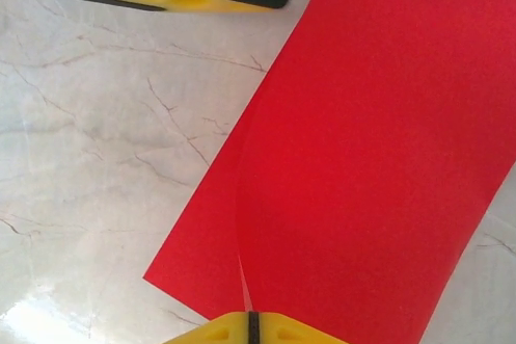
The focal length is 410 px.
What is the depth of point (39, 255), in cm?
15.6
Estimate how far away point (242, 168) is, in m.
0.155
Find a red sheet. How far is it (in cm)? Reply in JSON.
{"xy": [358, 173], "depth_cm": 14.9}
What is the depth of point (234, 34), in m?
0.164
